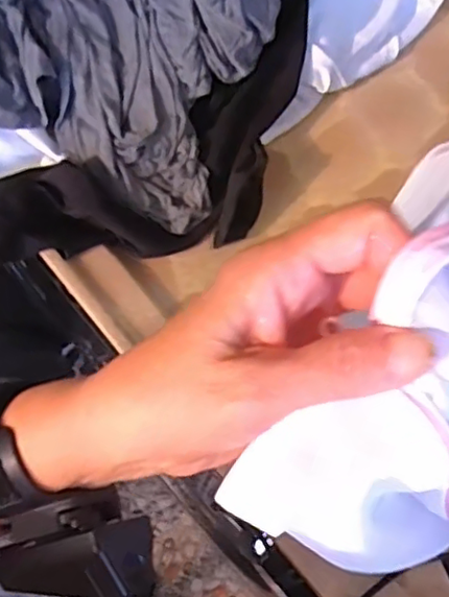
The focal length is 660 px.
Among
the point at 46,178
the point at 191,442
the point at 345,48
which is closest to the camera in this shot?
the point at 191,442

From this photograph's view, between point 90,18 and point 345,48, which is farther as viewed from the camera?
point 345,48

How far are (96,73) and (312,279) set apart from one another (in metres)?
0.385

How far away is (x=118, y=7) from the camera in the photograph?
0.559 m

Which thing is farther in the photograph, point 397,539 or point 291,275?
point 397,539

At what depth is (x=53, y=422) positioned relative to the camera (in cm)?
23.2

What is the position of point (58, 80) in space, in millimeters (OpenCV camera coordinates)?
(-132, -170, 541)

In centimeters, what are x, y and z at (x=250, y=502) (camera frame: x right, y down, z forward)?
(0.8, 6.8, 21.5)

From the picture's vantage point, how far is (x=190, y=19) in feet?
1.759

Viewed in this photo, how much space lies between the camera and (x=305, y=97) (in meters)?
0.617

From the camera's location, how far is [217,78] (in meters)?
0.563

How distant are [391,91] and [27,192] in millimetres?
361

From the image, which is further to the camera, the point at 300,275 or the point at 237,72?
the point at 237,72

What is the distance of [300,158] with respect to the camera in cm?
62.3

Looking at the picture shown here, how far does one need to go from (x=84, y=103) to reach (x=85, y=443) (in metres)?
0.381

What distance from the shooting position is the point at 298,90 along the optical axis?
608 millimetres

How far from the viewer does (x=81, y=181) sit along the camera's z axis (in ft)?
1.760

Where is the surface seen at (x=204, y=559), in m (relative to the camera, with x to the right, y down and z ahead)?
(-0.041, 0.524, 1.272)

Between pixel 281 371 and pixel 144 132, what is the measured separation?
379mm

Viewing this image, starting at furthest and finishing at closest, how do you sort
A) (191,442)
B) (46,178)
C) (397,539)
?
1. (46,178)
2. (397,539)
3. (191,442)

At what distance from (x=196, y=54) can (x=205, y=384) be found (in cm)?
40.5

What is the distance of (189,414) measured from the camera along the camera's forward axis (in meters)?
0.207

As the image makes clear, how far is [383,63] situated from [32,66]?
33.3 cm
